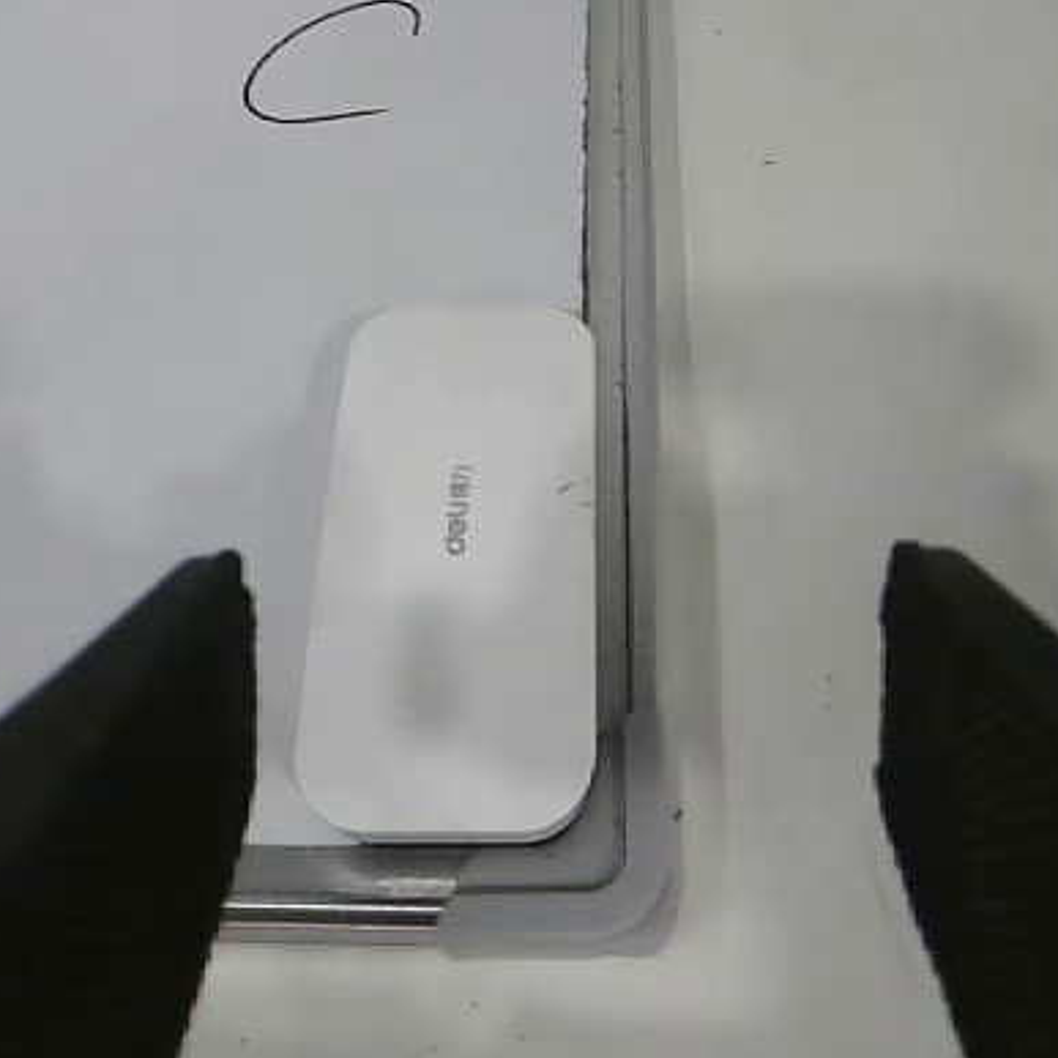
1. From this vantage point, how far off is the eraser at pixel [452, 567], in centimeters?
29.0
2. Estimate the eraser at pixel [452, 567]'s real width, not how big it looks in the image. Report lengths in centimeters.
6.1
